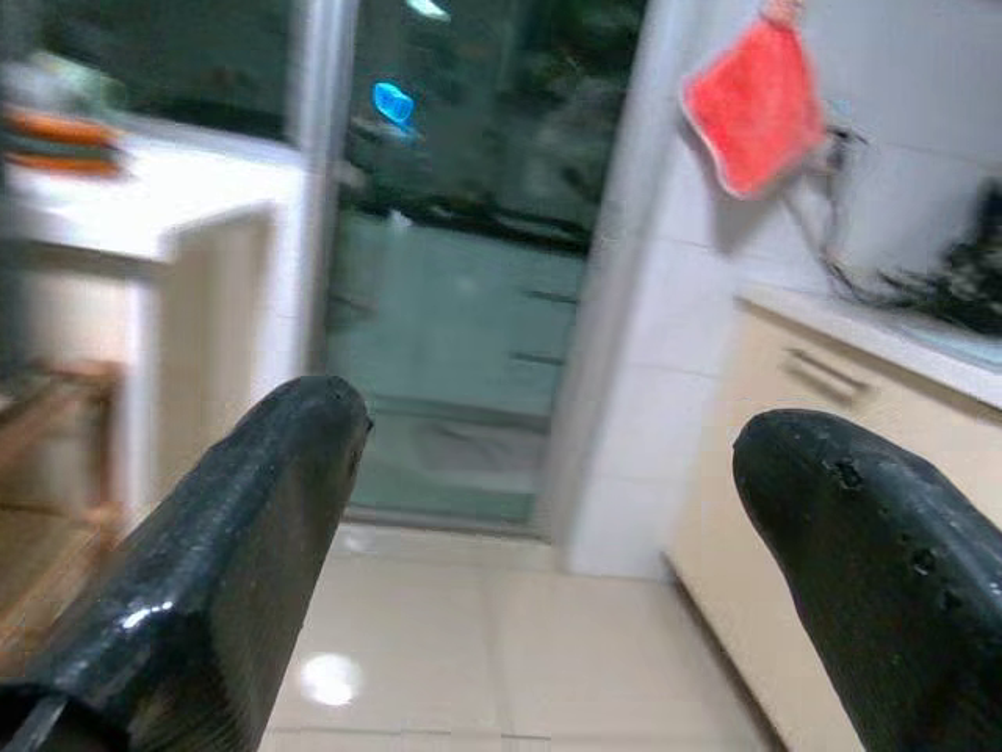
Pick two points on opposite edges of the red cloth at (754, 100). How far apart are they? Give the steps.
Actual size ~ 23.5 cm
Edge pixels: (684, 115), (816, 87)
Size in pixels = sqrt((816 - 684)**2 + (115 - 87)**2) = 135 px
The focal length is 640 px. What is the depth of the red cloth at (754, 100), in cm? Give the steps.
Depth = focal length * actual size / size in pixels = 640 * 23.5 / 135 = 111.4 cm
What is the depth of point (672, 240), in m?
1.244
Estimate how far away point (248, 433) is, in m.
0.080
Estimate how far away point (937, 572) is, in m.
0.064
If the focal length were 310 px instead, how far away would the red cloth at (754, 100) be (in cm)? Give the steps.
Depth = focal length * actual size / size in pixels = 310 * 23.5 / 135 = 54.0 cm
